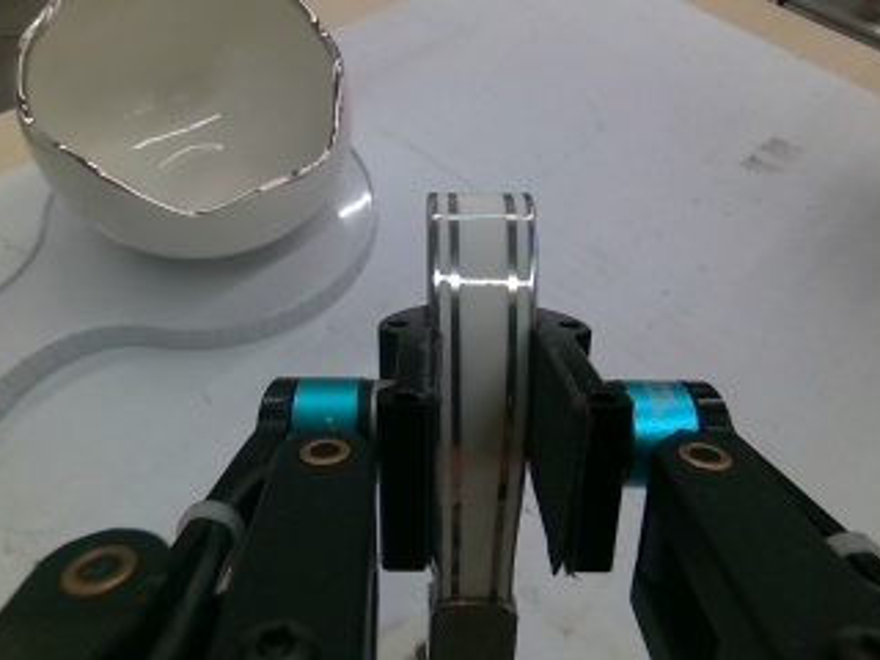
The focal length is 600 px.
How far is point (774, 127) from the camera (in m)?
0.417
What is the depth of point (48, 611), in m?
0.051
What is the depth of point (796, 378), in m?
0.294
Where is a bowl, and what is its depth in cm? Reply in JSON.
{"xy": [182, 116], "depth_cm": 30.1}
